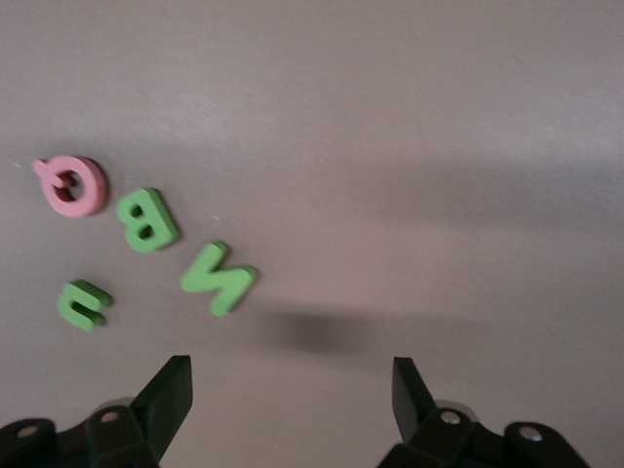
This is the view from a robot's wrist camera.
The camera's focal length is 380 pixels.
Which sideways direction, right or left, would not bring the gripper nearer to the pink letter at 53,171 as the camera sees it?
right
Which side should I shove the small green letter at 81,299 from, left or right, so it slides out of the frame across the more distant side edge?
left
